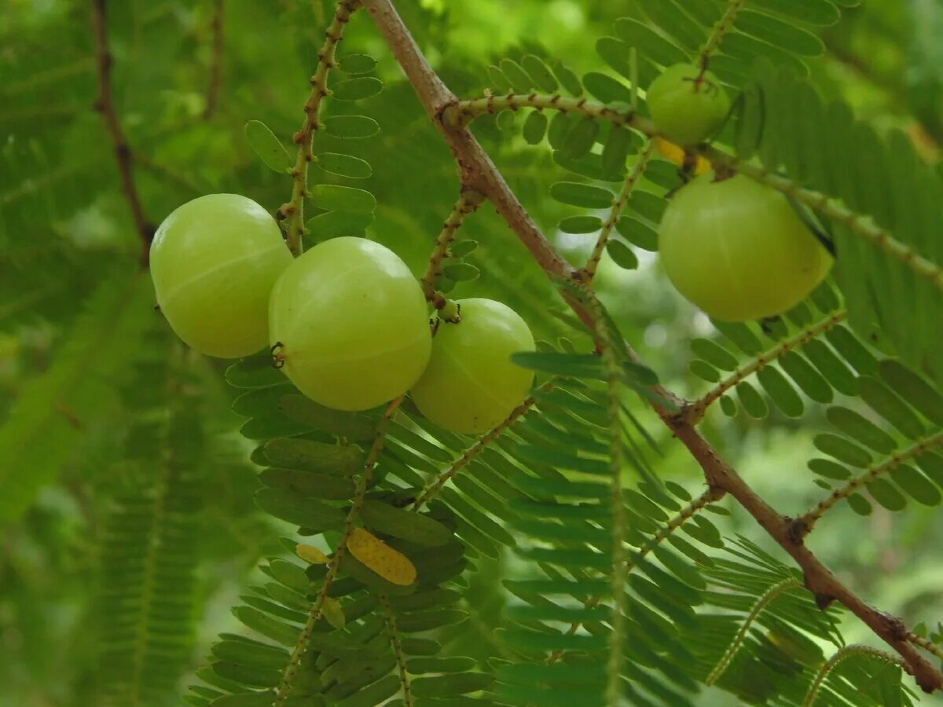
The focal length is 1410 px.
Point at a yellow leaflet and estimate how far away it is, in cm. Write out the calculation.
Location: (381, 557)
Edges: (350, 536), (414, 580)
Size in pixels = sqrt((414 - 350)^2 + (580 - 536)^2) = 78 px
Actual size: about 1.3 cm
Distance = focal length * actual size / size in pixels = 1410 * 1.3 / 78 = 23.5 cm
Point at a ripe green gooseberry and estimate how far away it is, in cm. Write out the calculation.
Location: (350, 324)
Edges: (321, 243), (378, 404)
Size in pixels = sqrt((378 - 321)^2 + (404 - 243)^2) = 171 px
Actual size: about 2.6 cm
Distance = focal length * actual size / size in pixels = 1410 * 2.6 / 171 = 21.4 cm
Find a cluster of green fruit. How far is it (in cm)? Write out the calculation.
Location: (335, 316)
Edges: (151, 245), (527, 390)
Size in pixels = sqrt((527 - 151)^2 + (390 - 245)^2) = 403 px
Actual size: about 6.3 cm
Distance = focal length * actual size / size in pixels = 1410 * 6.3 / 403 = 22.0 cm
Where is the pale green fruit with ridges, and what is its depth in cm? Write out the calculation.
Location: (739, 250)
Edges: (664, 216), (816, 283)
Size in pixels = sqrt((816 - 664)^2 + (283 - 216)^2) = 166 px
Actual size: about 2.3 cm
Distance = focal length * actual size / size in pixels = 1410 * 2.3 / 166 = 19.5 cm
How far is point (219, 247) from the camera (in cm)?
22.0
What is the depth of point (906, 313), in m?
0.196
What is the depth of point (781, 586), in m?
0.255
